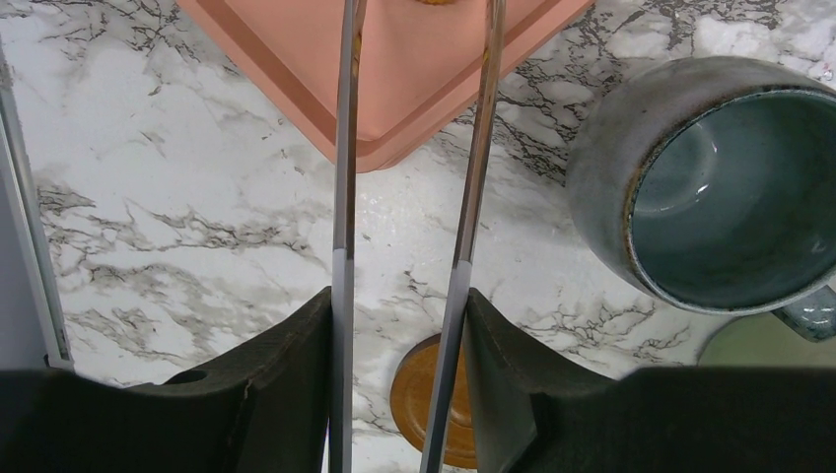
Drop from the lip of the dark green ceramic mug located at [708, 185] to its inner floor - 8 centimetres
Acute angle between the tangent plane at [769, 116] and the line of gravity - 0°
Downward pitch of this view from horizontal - 68°
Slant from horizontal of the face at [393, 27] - 1°
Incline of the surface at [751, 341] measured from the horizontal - 78°
